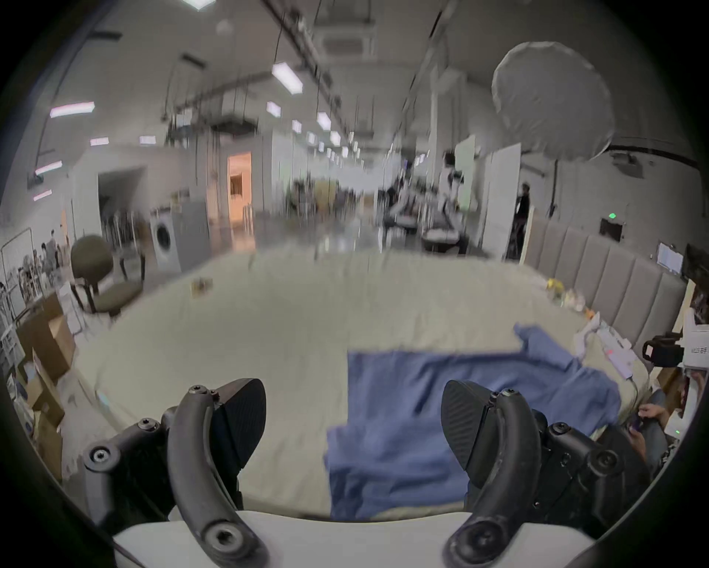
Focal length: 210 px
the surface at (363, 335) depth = 0.50 meters.
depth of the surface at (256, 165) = 6.10 meters.
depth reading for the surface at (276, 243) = 3.58 meters.
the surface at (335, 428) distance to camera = 0.28 meters.
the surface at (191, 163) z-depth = 5.20 meters.
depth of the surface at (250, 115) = 5.51 meters.
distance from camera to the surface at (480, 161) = 3.18 meters.
